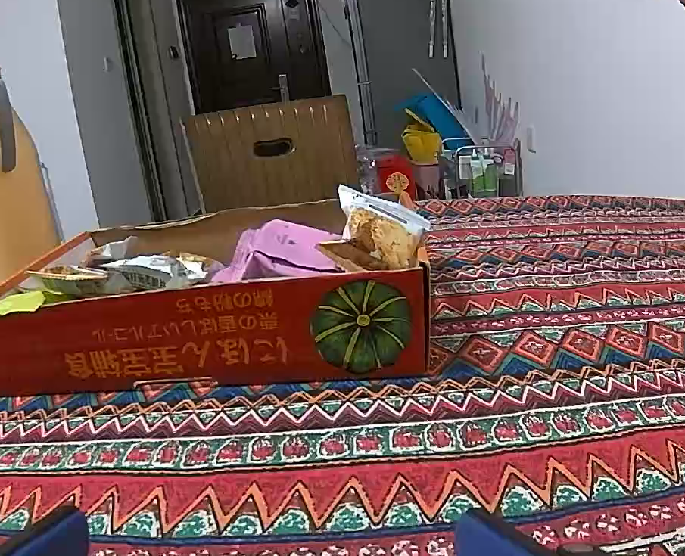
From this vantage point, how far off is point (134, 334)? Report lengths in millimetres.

333 mm

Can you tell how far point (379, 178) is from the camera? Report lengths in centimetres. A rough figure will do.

205 cm

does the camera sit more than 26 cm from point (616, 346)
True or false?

true

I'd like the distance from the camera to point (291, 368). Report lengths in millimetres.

339 mm

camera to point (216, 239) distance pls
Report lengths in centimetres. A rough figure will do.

55 cm

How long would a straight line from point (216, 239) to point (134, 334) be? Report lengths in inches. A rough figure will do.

9 in

